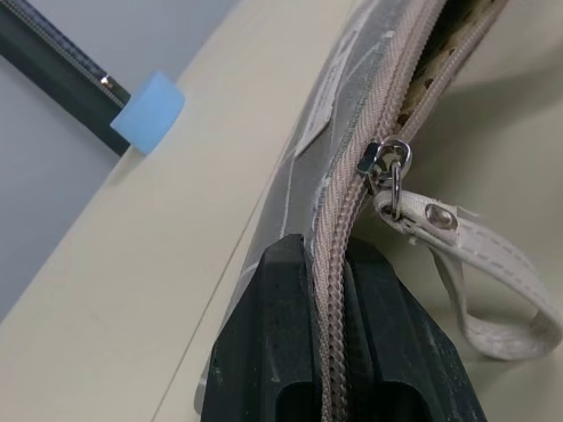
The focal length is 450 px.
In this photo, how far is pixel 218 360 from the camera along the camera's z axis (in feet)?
0.209

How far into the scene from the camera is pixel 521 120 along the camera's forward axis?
0.174m

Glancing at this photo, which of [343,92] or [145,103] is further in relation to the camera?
[145,103]

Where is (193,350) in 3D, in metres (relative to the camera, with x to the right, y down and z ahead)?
(-0.047, 0.075, 0.239)

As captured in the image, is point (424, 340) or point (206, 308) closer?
point (424, 340)

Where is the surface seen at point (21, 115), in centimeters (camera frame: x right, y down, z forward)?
(-45.2, -16.6, 77.0)

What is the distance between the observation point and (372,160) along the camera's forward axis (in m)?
0.084

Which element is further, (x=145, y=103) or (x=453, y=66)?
(x=145, y=103)

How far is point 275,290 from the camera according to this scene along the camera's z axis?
7.1 cm

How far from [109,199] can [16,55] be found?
1.223 feet

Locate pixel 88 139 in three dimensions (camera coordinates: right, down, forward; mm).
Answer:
(-353, -131, 818)

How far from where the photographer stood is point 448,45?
106 millimetres

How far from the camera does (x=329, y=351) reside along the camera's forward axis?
68 millimetres

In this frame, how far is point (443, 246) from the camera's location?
0.079 m

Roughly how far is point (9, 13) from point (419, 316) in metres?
0.868

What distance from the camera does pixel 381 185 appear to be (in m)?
0.082

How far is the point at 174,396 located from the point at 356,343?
0.619 ft

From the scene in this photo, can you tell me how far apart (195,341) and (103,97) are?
0.679m

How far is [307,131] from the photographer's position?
12.9cm

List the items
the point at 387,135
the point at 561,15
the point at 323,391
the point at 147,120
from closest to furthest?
the point at 323,391 → the point at 387,135 → the point at 561,15 → the point at 147,120

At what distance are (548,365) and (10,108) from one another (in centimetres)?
86.8

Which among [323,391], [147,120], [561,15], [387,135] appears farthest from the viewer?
[147,120]
